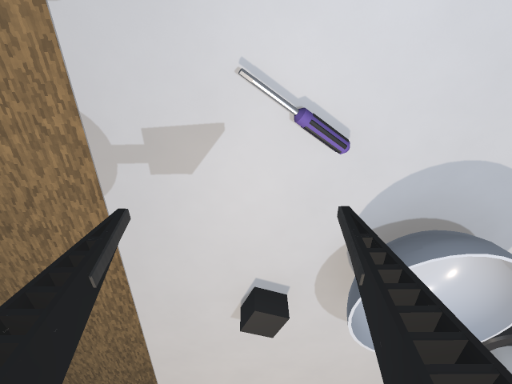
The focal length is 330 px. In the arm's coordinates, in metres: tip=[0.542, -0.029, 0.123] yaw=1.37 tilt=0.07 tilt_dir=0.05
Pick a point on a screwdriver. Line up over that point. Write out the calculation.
Screwdriver: pixel (305, 118)
Where the gripper would land: (240, 86)
Offset right in the picture ≈ 0.044 m
Offset up in the picture ≈ -0.019 m
Picture right, in the arm's axes = (cos(yaw), sin(yaw)) = (cos(1.37), sin(1.37)) = (0.199, 0.980)
Picture up, in the arm's axes = (-sin(yaw), cos(yaw)) = (-0.980, 0.199)
Move = offset right × picture right + offset up × picture up = 0.044 × (0.199, 0.980) + (-0.019) × (-0.980, 0.199) = (0.027, 0.039) m
Target = tip + move = (0.542, -0.029) + (0.027, 0.039) = (0.569, 0.010) m
Length of the move = √(0.027² + 0.039²) = 0.047 m
Lined up before the move (within 0.02 m)? 0.047 ≥ 0.02, so no
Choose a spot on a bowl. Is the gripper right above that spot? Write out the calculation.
Bowl: pixel (451, 281)
Where the gripper would land: (240, 86)
Offset right in the picture ≈ 0.212 m
Offset up in the picture ≈ -0.207 m
Picture right, in the arm's axes = (cos(yaw), sin(yaw)) = (cos(1.37), sin(1.37)) = (0.199, 0.980)
Picture up, in the arm's axes = (-sin(yaw), cos(yaw)) = (-0.980, 0.199)
Move = offset right × picture right + offset up × picture up = 0.212 × (0.199, 0.980) + (-0.207) × (-0.980, 0.199) = (0.245, 0.167) m
Target = tip + move = (0.542, -0.029) + (0.245, 0.167) = (0.787, 0.138) m
Length of the move = √(0.245² + 0.167²) = 0.297 m
Lined up (within 0.02 m)? 0.297 ≥ 0.02, so no
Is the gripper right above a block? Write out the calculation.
Block: pixel (264, 313)
Where the gripper would land: (240, 86)
Offset right in the picture ≈ 0.014 m
Offset up in the picture ≈ -0.229 m
Picture right, in the arm's axes = (cos(yaw), sin(yaw)) = (cos(1.37), sin(1.37)) = (0.199, 0.980)
Picture up, in the arm's axes = (-sin(yaw), cos(yaw)) = (-0.980, 0.199)
Move = offset right × picture right + offset up × picture up = 0.014 × (0.199, 0.980) + (-0.229) × (-0.980, 0.199) = (0.227, -0.032) m
Target = tip + move = (0.542, -0.029) + (0.227, -0.032) = (0.769, -0.061) m
Length of the move = √(0.227² + (-0.032)²) = 0.229 m
Lined up (within 0.02 m)? 0.229 ≥ 0.02, so no
